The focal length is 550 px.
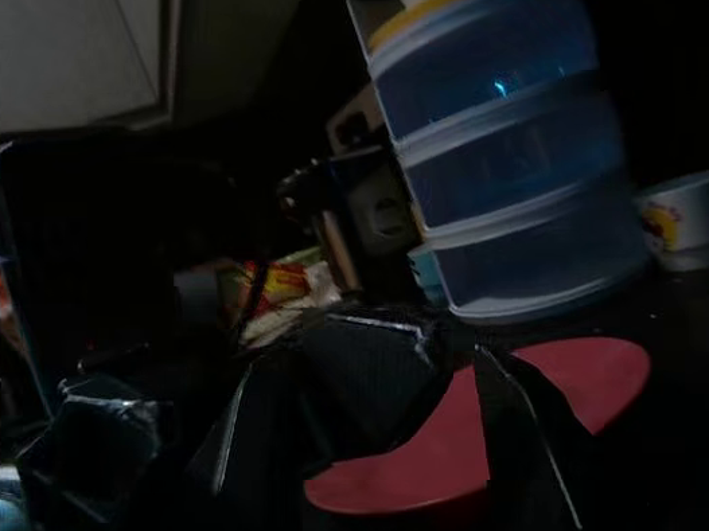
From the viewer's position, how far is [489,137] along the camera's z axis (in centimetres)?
57.5

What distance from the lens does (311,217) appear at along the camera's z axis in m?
0.872

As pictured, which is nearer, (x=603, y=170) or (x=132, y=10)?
(x=603, y=170)

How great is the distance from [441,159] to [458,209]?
5.9 cm

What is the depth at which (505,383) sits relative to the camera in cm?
9.1

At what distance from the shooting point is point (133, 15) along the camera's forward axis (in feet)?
3.403

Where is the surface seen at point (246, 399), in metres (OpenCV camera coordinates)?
(-0.016, 0.020, 0.081)

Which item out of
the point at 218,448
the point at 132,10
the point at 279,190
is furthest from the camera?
the point at 132,10

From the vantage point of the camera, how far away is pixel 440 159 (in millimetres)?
606

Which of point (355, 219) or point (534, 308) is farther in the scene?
point (355, 219)

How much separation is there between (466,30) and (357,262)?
1.382 feet

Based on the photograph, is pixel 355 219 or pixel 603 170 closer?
pixel 603 170

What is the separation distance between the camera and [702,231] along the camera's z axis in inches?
20.57

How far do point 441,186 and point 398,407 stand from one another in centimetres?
54.4

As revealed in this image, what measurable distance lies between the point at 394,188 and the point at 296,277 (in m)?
0.264

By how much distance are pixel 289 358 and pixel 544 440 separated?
4.1 cm

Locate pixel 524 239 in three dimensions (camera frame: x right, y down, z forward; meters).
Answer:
(0.178, -0.028, 0.576)

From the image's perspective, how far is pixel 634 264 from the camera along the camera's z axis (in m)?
0.564

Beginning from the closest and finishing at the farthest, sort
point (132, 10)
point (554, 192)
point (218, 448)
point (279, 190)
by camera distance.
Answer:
point (218, 448) < point (554, 192) < point (279, 190) < point (132, 10)

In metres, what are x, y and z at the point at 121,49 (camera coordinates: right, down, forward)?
(-0.483, -0.450, 1.124)

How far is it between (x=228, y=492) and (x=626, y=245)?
1.912ft

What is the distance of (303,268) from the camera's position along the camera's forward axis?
1.034 m

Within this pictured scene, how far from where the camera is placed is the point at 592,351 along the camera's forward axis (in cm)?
35.1
